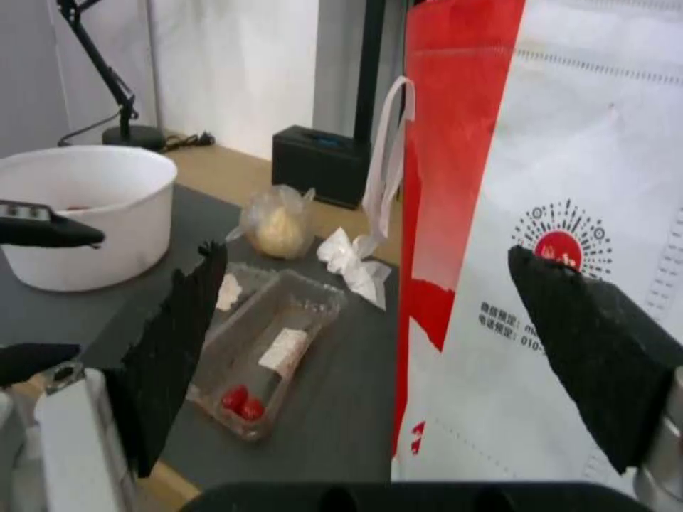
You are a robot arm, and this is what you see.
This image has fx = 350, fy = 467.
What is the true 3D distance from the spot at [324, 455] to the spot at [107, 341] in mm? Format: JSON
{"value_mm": 271}
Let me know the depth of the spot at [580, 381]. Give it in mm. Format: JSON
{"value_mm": 91}
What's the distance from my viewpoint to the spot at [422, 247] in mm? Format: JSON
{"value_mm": 238}
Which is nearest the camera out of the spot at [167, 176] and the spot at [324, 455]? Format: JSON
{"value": "spot at [324, 455]"}
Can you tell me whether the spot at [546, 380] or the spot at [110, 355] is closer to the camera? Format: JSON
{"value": "spot at [110, 355]"}
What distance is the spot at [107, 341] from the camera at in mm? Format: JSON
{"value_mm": 76}
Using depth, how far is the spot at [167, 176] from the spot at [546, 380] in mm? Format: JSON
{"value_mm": 538}
